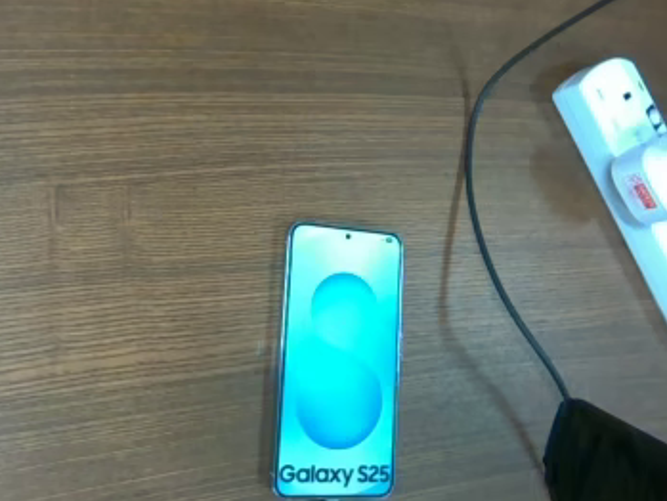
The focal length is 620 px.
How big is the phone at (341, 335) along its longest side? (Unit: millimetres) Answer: Maybe 145 millimetres.
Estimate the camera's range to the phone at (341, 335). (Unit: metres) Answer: The camera is 0.343 metres from the phone at (341, 335).
